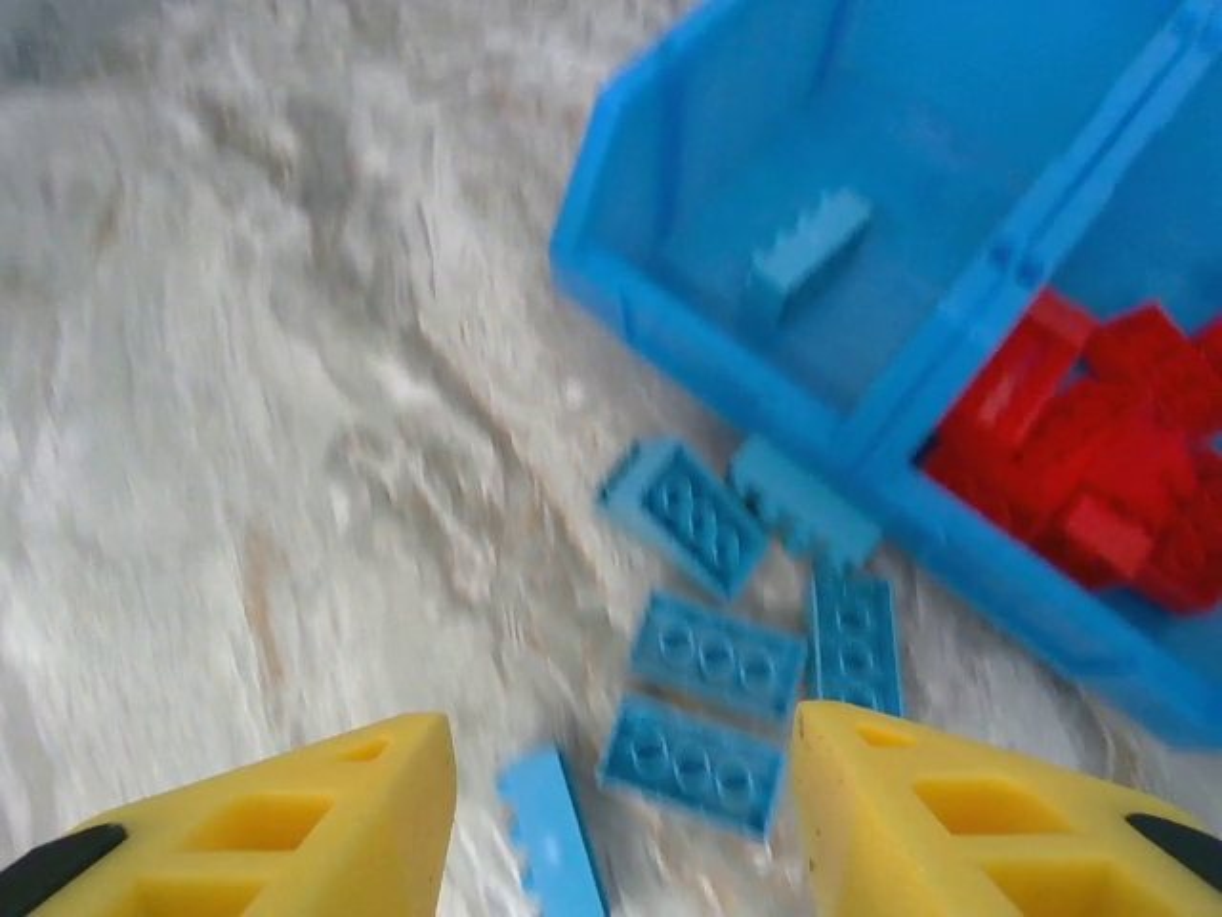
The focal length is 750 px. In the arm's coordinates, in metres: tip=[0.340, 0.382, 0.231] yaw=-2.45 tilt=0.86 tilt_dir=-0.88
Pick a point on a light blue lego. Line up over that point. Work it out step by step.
Light blue lego: pixel (694, 765)
Going straight down, the gripper lands at: (621, 772)
Error right in the picture ≈ 0.027 m
Error up in the picture ≈ 0.001 m
Picture right, in the arm's axes = (cos(yaw), sin(yaw)) = (cos(-2.45), sin(-2.45)) = (-0.770, -0.638)
Picture up, in the arm's axes = (-sin(yaw), cos(yaw)) = (0.638, -0.770)
Move = error right × picture right + error up × picture up = 0.027 × (-0.770, -0.638) + 0.001 × (0.638, -0.770) = (-0.020, -0.018) m
New position = tip + move = (0.340, 0.382) + (-0.020, -0.018) = (0.320, 0.364) m
Distance to move = √((-0.020)² + (-0.018)²) = 0.027 m
Lined up to begin with (within 0.02 m)? 0.027 ≥ 0.02, so no
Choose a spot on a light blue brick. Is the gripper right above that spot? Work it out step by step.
Light blue brick: pixel (736, 663)
Going straight down, the gripper lands at: (621, 772)
Error right in the picture ≈ 0.045 m
Error up in the picture ≈ 0.037 m
Picture right, in the arm's axes = (cos(yaw), sin(yaw)) = (cos(-2.45), sin(-2.45)) = (-0.770, -0.638)
Picture up, in the arm's axes = (-sin(yaw), cos(yaw)) = (0.638, -0.770)
Move = error right × picture right + error up × picture up = 0.045 × (-0.770, -0.638) + 0.037 × (0.638, -0.770) = (-0.011, -0.057) m
New position = tip + move = (0.340, 0.382) + (-0.011, -0.057) = (0.329, 0.325) m
Distance to move = √((-0.011)² + (-0.057)²) = 0.058 m
Lined up (within 0.02 m)? 0.058 ≥ 0.02, so no
